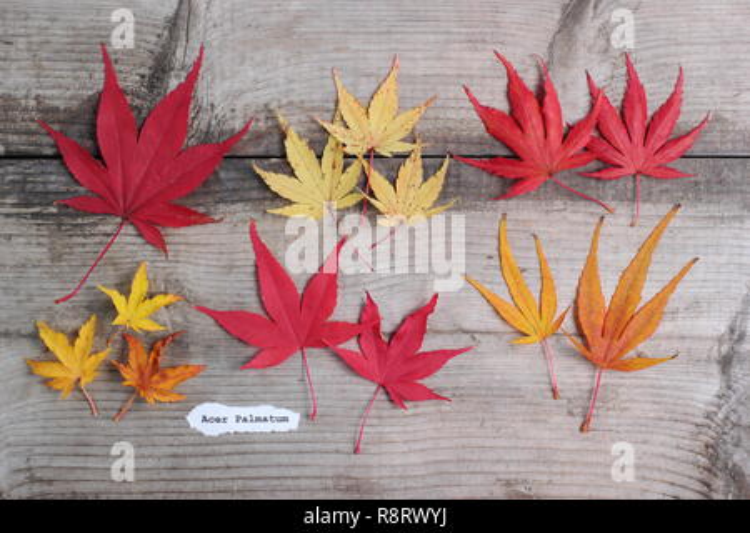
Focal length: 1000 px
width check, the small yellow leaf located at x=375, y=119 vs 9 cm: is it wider No
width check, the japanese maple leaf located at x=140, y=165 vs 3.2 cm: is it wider Yes
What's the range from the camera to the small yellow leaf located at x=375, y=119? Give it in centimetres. Maybe 37.6 cm.
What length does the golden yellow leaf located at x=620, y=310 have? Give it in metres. Maybe 0.091 m.
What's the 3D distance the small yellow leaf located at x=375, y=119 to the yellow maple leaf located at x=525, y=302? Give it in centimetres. It's about 8.9 cm.
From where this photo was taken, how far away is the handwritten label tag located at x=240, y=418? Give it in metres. 0.380 m.
